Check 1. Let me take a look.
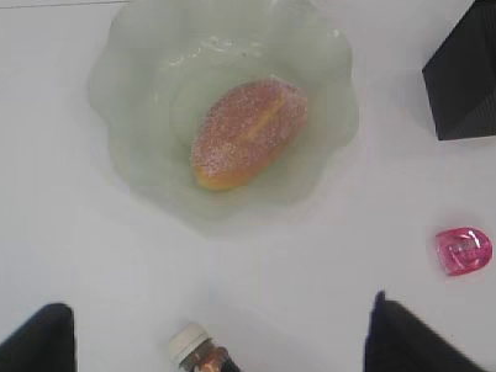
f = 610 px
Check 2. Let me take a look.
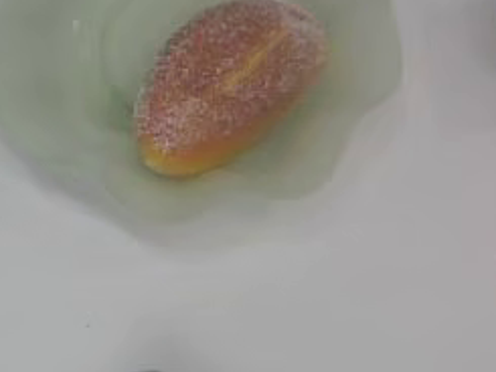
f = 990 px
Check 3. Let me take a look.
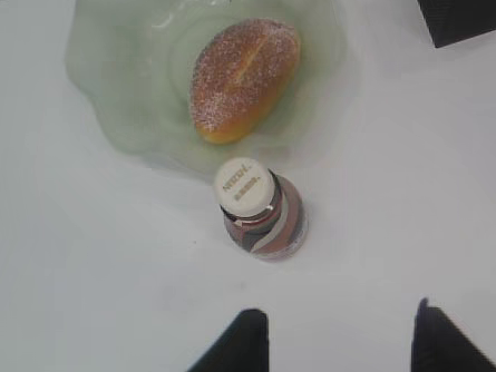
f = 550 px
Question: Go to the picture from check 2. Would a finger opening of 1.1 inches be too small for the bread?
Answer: yes

